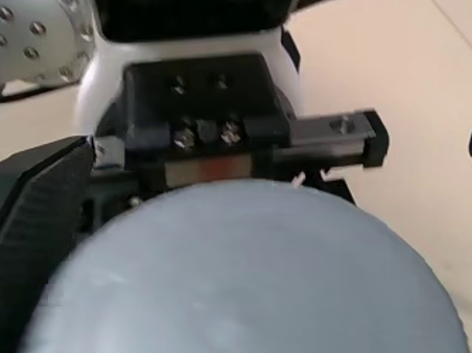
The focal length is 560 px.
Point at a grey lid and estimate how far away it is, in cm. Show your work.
Pixel: (243, 311)
Endpoints: (38, 311), (454, 311)
Span in the image = 454 - 38 = 416 px
Actual span ~ 5.2 cm
Depth = focal length * actual span / span in the image = 560 * 5.2 / 416 = 7.0 cm
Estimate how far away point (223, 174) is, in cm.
13.3
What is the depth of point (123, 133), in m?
0.131
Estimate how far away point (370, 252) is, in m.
0.075
